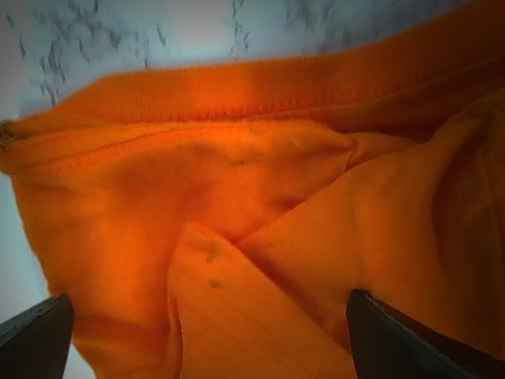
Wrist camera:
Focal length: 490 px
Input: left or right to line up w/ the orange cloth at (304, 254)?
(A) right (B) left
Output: A
